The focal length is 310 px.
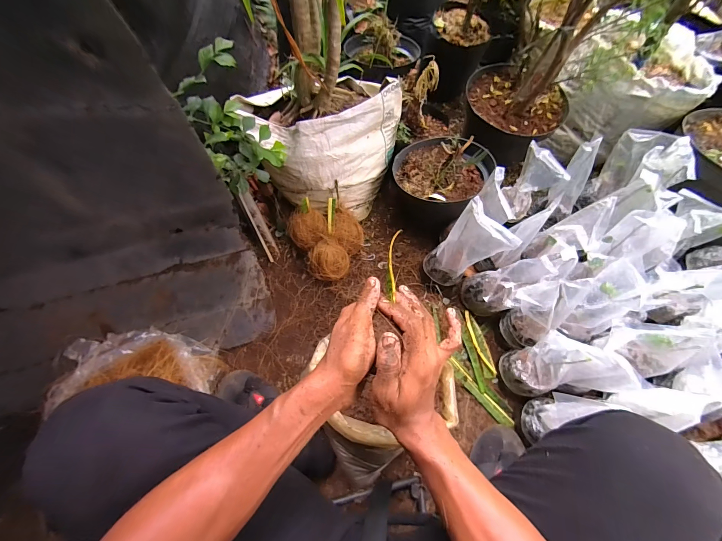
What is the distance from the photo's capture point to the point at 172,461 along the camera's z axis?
0.278 meters

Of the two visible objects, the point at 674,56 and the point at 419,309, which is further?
the point at 674,56

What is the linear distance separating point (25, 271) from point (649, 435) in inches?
43.19

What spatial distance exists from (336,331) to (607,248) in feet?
1.956

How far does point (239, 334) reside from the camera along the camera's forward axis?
0.710m

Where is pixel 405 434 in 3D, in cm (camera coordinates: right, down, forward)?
(4.4, 16.3, 30.3)

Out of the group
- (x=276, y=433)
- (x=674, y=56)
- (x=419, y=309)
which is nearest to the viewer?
(x=276, y=433)

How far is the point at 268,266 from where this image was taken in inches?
29.95

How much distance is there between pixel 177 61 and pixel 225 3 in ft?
1.322

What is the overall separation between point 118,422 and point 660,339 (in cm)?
72.2

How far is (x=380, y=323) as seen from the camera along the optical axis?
0.309 m

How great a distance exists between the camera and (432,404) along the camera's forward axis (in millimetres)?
315

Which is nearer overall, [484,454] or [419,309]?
[419,309]

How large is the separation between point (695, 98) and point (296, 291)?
1.082 metres

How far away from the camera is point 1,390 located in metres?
0.679

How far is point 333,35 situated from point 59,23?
395mm

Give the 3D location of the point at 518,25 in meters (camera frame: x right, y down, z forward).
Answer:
(0.412, -0.642, 0.800)

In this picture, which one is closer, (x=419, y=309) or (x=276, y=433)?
(x=276, y=433)

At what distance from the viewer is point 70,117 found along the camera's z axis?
0.451m

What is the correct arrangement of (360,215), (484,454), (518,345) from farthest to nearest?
(360,215), (518,345), (484,454)

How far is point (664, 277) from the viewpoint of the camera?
1.860ft

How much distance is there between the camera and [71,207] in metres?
0.615

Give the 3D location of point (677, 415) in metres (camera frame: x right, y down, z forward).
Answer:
(0.452, 0.207, 0.436)
